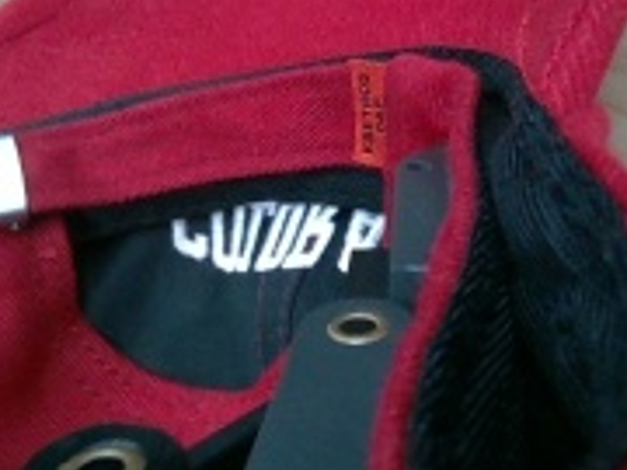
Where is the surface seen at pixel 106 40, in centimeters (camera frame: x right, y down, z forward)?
(-5.9, -5.6, 22.6)

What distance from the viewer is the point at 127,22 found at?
0.225 meters

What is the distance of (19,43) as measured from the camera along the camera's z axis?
0.778 feet

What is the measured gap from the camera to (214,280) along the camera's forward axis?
17.6 cm

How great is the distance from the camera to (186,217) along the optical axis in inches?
7.28

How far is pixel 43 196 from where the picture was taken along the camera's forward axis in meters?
0.186

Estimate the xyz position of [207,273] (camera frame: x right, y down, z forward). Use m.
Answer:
(-0.023, 0.008, 0.178)

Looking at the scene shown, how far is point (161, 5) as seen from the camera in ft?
0.727

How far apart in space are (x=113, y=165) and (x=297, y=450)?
134 millimetres

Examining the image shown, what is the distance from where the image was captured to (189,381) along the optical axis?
170 mm

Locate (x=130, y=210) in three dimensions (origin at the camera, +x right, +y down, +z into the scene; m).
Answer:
(-0.042, -0.006, 0.188)

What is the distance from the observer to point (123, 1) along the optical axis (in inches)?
8.95

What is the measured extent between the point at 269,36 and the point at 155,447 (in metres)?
0.149

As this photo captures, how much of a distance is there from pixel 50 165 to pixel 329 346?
129mm

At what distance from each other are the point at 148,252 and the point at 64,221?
0.071 ft

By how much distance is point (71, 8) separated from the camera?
0.234m
